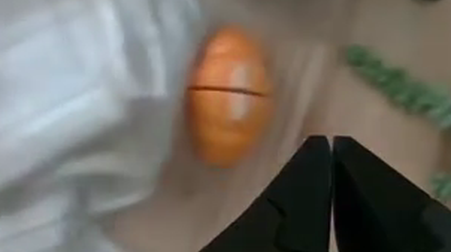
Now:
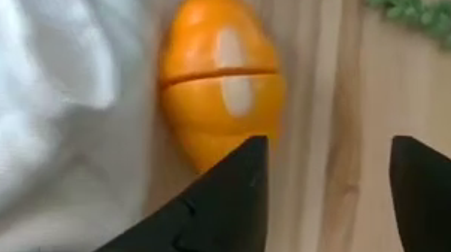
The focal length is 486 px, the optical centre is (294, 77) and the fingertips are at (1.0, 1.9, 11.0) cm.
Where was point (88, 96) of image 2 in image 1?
[150, 89]
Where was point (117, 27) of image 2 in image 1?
[171, 46]
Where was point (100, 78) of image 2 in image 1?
[158, 77]
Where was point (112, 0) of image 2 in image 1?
[172, 28]
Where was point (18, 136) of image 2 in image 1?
[103, 104]
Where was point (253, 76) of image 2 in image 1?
[251, 96]
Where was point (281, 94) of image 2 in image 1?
[268, 111]
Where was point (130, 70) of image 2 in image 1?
[174, 76]
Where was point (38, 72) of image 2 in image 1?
[124, 68]
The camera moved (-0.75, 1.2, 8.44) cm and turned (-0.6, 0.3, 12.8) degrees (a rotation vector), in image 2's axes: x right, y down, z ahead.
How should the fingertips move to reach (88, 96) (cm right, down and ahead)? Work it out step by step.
In image 1: (150, 89)
Lens distortion: small
Without the rotation = (150, 89) rotated by (0.6, -0.3, -12.8) degrees = (153, 116)
Disparity in x = 153 - 88 = 65 px
Pixels from centre = 153 - 294 = -141 px
Depth = (focal length * move right - pixels from centre * move ahead) / disparity = (486 * (-0.75) - (-141) * 8.44) / 65 = (-364.5 - (-1190.04)) / 65 = 825.54 / 65 = 12.7 cm
Right of the camera = (x - centre x) * depth / focal length = (88 - 294) * 12.7 / 486 = -5.4 cm
Down from the camera = (y - centre y) * depth / focal length = (96 - 77) * 12.7 / 486 = 0.5 cm
From the fingertips = (right, down, depth) - fingertips = (-5.4, 0.5, 12.7) - (1.0, 1.9, 11.0) = (-6.4, -1.4, 1.7) cm
Between the fingers? no
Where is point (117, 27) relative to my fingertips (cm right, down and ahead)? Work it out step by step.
In image 1: (171, 46)
Lens distortion: small
Without the rotation = (171, 46) rotated by (0.6, -0.3, -12.8) degrees = (164, 69)
Disparity in x = 164 - 117 = 47 px
Pixels from centre = 164 - 294 = -130 px
Depth = (focal length * move right - pixels from centre * move ahead) / disparity = (486 * (-0.75) - (-130) * 8.44) / 47 = (-364.5 - (-1097.2)) / 47 = 732.7 / 47 = 15.6 cm
Right of the camera = (x - centre x) * depth / focal length = (117 - 294) * 15.6 / 486 = -5.7 cm
Down from the camera = (y - centre y) * depth / focal length = (27 - 77) * 15.6 / 486 = -1.6 cm
From the fingertips = (right, down, depth) - fingertips = (-5.7, -1.6, 15.6) - (1.0, 1.9, 11.0) = (-6.7, -3.5, 4.6) cm
Between the fingers? no
